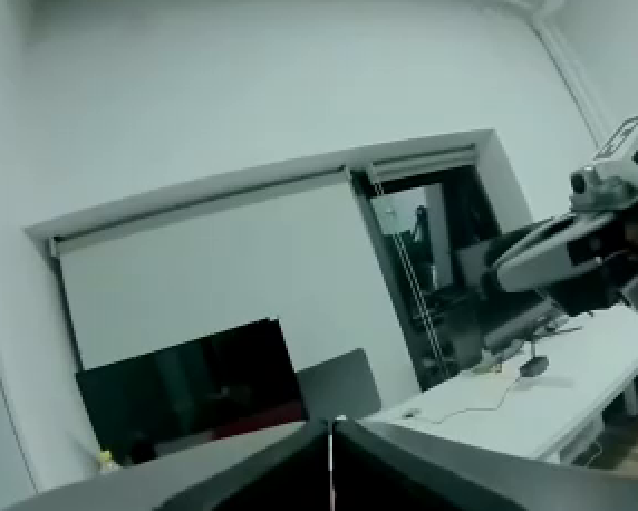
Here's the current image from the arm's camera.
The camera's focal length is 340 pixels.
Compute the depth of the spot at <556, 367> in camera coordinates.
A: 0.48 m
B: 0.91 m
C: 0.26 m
B
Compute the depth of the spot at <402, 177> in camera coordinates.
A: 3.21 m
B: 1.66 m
B
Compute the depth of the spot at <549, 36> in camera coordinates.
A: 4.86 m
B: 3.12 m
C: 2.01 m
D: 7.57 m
C
